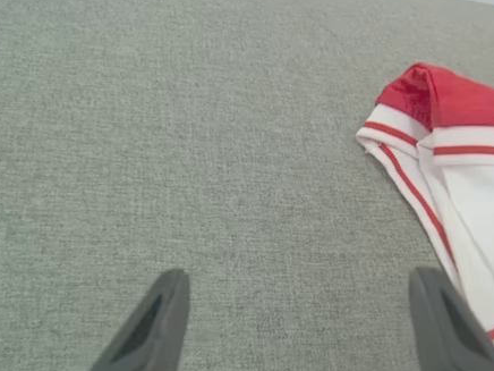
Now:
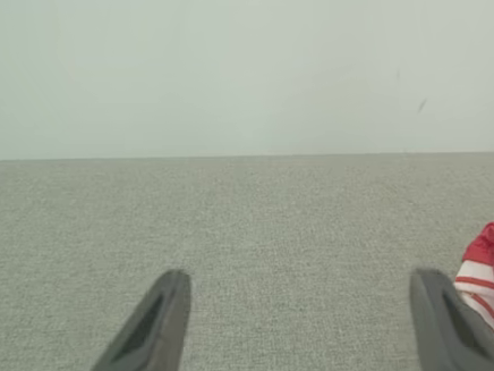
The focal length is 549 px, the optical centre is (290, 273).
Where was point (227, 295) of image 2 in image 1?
[91, 107]
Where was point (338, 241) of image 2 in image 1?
[237, 62]
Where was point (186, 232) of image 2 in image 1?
[48, 24]
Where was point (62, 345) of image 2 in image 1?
out of view
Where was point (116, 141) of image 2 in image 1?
out of view
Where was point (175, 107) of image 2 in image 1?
out of view
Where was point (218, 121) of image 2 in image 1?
out of view
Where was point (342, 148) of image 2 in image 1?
out of view
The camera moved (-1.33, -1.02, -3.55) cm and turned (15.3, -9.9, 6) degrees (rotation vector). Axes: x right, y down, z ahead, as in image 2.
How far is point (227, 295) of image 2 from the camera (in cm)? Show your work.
In image 1: (91, 107)
Lens distortion: small
With the camera's turn undone = (91, 107) rotated by (-15.3, 9.9, -6) degrees = (191, 277)
Parallax in x = 191 - 227 = -36 px
Pixels from centre = 191 - 290 = -99 px
Depth = (focal length * move right - pixels from centre * move ahead) / parallax = (549 * (-1.33) - (-99) * (-3.55)) / (-36) = (-730.17 - 351.45) / (-36) = -1081.62 / (-36) = 30.0 cm
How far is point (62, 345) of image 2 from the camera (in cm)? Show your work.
In image 1: out of view, so can't triangulate
Estimated depth ≈ 26.3 cm
